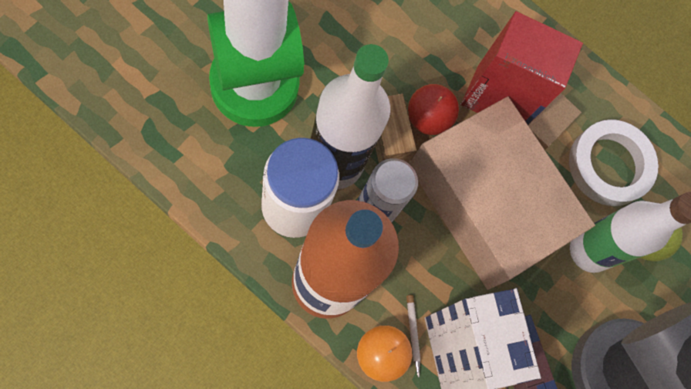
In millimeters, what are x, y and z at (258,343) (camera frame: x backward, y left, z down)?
(-1767, 207, 357)

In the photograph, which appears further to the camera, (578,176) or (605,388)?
(578,176)

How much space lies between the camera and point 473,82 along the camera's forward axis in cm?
96.9

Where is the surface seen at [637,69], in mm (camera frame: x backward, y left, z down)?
(-2102, -830, -356)

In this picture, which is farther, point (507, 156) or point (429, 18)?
point (429, 18)

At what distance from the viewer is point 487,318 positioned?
0.745m

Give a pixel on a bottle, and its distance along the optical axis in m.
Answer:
(354, 113), 0.742 m

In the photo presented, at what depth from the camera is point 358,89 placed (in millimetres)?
706

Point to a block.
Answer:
(396,133)

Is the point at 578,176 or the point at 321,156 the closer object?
the point at 321,156

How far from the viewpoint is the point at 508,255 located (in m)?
0.866

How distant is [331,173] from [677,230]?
1.506 feet

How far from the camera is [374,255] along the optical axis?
2.138ft

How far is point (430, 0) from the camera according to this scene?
1042 millimetres

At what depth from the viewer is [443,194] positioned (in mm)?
912

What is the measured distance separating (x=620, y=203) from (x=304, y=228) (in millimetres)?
428

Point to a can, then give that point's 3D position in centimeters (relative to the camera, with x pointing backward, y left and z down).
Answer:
[390,187], at (-81.9, -5.0, -0.8)

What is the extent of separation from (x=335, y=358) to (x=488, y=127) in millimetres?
337

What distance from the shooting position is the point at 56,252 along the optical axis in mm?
1764

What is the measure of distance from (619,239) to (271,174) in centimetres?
40.3
